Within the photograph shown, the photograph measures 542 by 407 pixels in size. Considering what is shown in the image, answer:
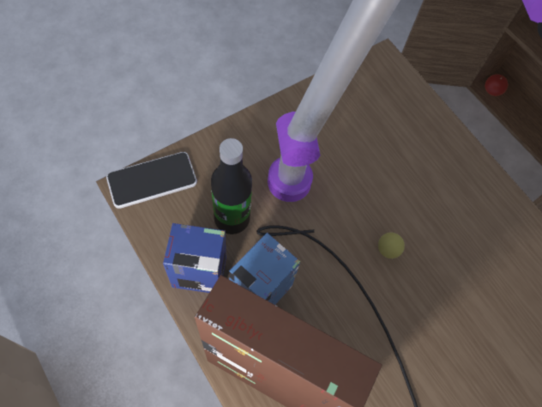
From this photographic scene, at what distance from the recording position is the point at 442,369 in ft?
2.749

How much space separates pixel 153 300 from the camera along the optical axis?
155.4cm

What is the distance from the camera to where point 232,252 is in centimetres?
89.6

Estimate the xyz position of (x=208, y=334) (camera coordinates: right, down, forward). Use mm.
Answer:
(-68, 143, 604)

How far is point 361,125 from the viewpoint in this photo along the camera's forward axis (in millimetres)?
1012

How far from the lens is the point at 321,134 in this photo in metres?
0.999

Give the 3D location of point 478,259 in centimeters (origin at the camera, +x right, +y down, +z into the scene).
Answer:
(35.0, 9.5, 91.6)

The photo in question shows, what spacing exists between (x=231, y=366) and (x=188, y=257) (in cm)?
15.7

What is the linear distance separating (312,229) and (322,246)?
1.26 inches

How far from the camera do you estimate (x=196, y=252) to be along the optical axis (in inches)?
30.12

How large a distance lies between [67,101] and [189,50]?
0.447 m

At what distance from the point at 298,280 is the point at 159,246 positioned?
0.760ft

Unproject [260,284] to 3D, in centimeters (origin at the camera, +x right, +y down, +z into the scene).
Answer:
(-1.5, 11.0, 74.7)

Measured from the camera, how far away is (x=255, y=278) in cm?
75.0

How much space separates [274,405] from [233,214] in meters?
0.286

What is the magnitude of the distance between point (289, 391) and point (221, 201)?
0.283m

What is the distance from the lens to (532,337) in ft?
2.842

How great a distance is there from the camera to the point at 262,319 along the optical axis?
1.836 ft
